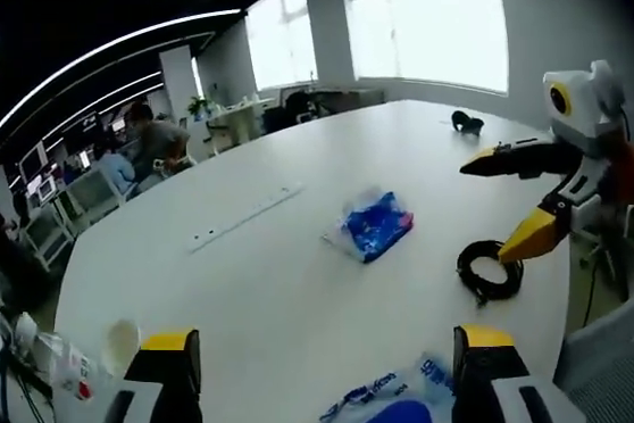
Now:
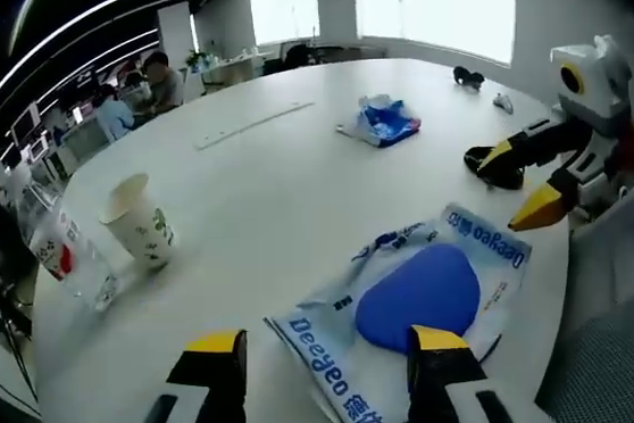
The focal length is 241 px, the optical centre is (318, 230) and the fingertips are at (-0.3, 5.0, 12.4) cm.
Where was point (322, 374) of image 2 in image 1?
out of view
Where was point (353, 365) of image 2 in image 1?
out of view
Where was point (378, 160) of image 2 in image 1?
[364, 281]
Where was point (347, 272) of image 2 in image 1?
out of view
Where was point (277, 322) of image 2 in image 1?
out of view
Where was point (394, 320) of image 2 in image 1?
out of view
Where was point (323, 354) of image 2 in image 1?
out of view
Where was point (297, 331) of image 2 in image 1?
out of view
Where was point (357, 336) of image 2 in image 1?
out of view
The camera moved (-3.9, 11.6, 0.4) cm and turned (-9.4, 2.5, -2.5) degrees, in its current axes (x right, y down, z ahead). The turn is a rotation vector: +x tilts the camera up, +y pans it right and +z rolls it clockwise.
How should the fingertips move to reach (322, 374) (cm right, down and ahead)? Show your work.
In image 1: out of view, so can't triangulate
Estimated depth ≈ 12.3 cm
Right of the camera ≈ 0.3 cm
Down from the camera ≈ 8.4 cm
From the fingertips = (right, down, depth) - fingertips = (0.3, 8.4, 12.3) - (-0.3, 5.0, 12.4) = (0.6, 3.4, -0.1) cm
Would closing now pinch that exact spot? no
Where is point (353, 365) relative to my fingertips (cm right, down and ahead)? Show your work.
In image 1: out of view, so can't triangulate
Estimated depth ≈ 13.4 cm
Right of the camera ≈ 2.2 cm
Down from the camera ≈ 8.5 cm
From the fingertips = (right, down, depth) - fingertips = (2.2, 8.5, 13.4) - (-0.3, 5.0, 12.4) = (2.5, 3.5, 1.0) cm
Would closing now pinch that exact spot? no
